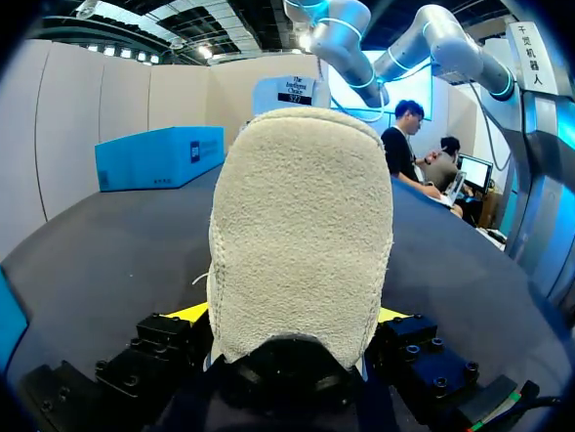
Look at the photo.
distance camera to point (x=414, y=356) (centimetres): 4.7
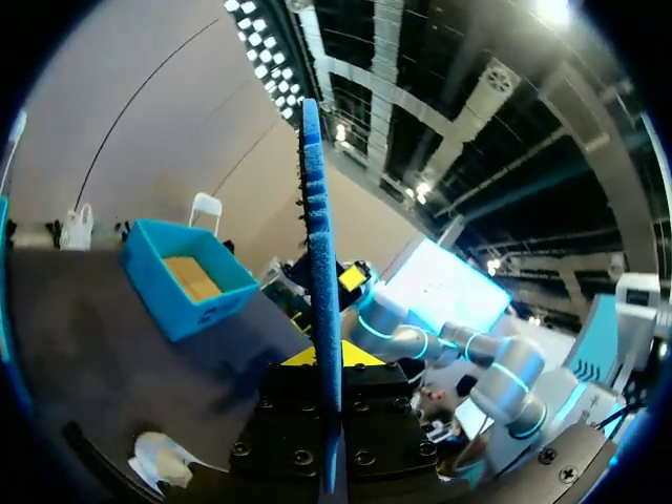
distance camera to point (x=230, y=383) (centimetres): 43.7
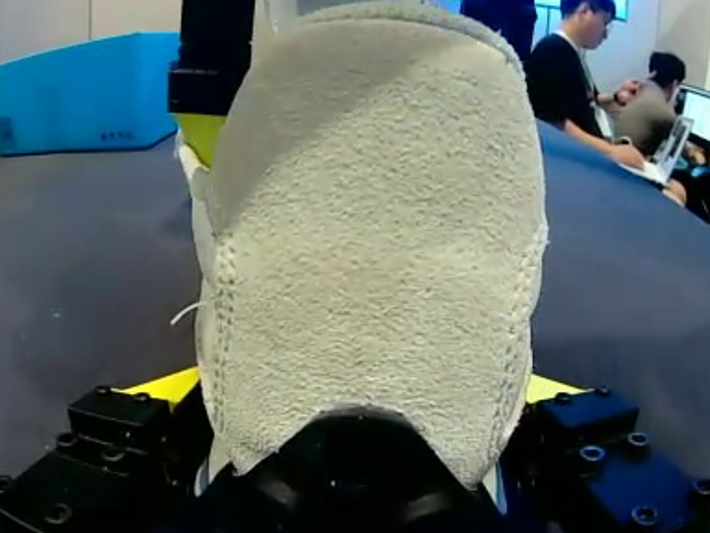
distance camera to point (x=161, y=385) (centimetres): 9.1
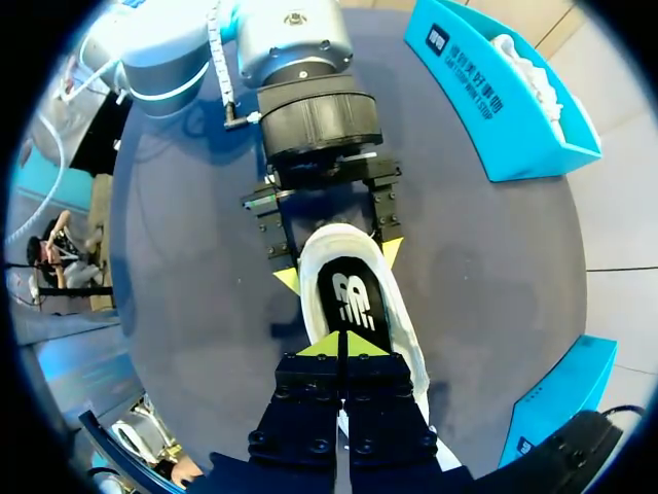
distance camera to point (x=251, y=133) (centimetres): 24.0
